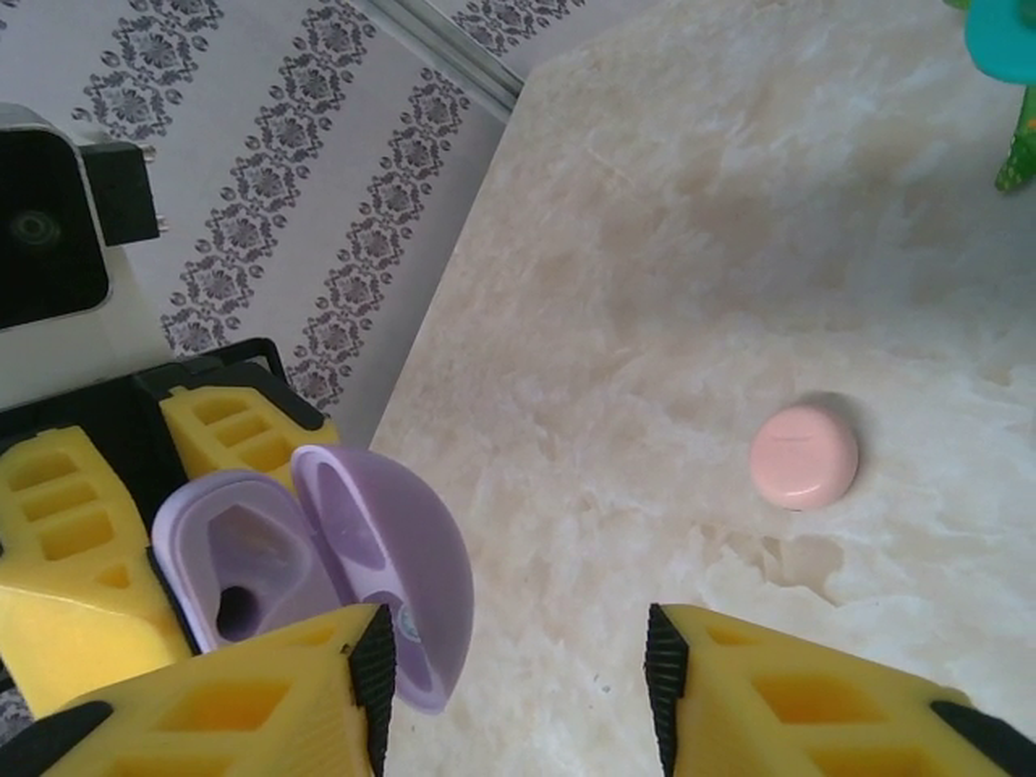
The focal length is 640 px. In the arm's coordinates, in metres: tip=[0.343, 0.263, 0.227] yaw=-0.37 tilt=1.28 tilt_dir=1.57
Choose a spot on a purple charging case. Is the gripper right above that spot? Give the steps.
Purple charging case: pixel (256, 559)
Going straight down, the gripper lands at: (1030, 764)
Error right in the picture ~ -0.026 m
Error up in the picture ~ 0.011 m
Picture right, in the arm's axes = (cos(yaw), sin(yaw)) = (cos(-0.37), sin(-0.37)) = (0.932, -0.362)
Picture up, in the arm's axes = (-sin(yaw), cos(yaw)) = (0.362, 0.932)
Move = error right * picture right + error up * picture up = -0.026 * (0.932, -0.362) + 0.011 * (0.362, 0.932) = (-0.020, 0.020) m
Goal = tip + move = (0.343, 0.263) + (-0.020, 0.020) = (0.323, 0.283) m
Length of the move = sqrt((-0.020)**2 + 0.020**2) = 0.028 m
Lined up (within 0.02 m)? 0.028 >= 0.02, so no
